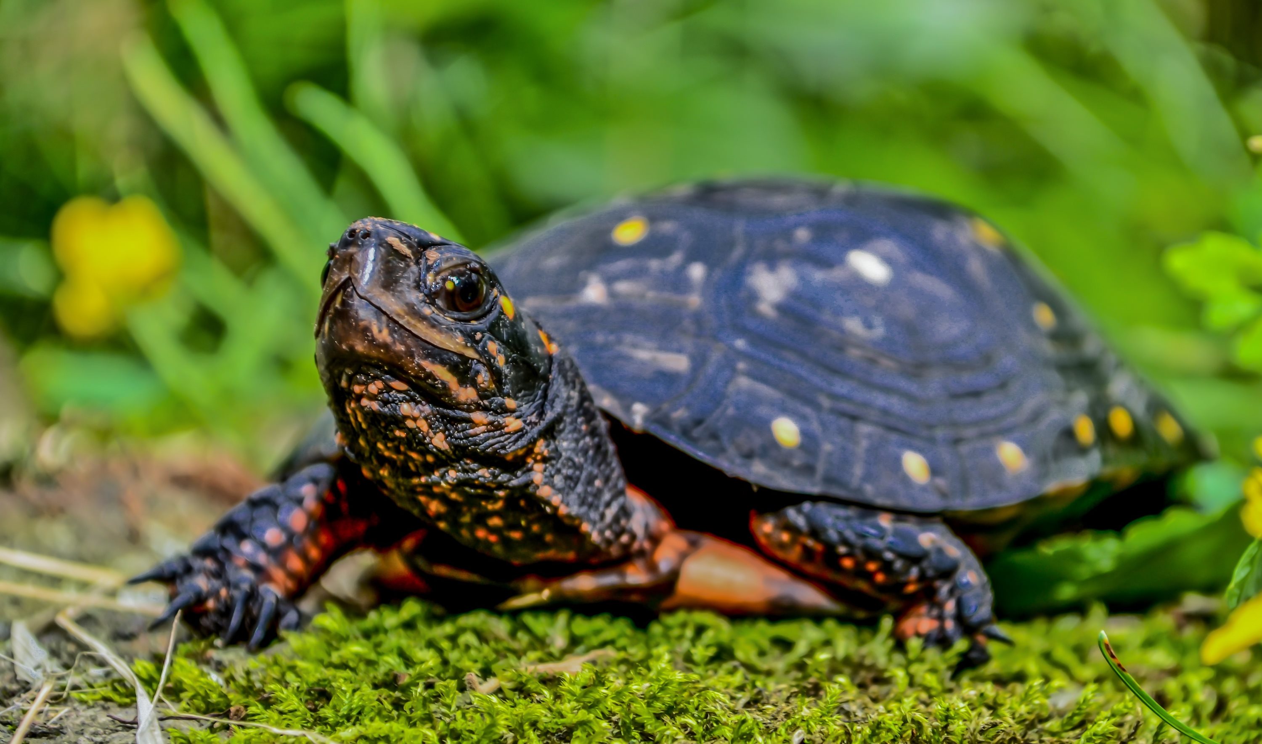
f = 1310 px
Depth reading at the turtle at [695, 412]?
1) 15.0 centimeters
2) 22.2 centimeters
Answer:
1) 15.0 centimeters
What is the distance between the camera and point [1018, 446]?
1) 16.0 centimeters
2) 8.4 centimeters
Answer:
1) 16.0 centimeters
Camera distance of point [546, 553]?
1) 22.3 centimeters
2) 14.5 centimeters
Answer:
2) 14.5 centimeters
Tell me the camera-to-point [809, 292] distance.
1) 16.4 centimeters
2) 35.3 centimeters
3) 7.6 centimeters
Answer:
1) 16.4 centimeters
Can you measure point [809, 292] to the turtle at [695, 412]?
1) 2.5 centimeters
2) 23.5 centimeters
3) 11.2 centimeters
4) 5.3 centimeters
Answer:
1) 2.5 centimeters
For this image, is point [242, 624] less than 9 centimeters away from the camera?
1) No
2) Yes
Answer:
1) No
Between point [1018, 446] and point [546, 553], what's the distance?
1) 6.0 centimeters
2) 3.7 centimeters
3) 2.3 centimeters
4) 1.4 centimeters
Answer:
1) 6.0 centimeters
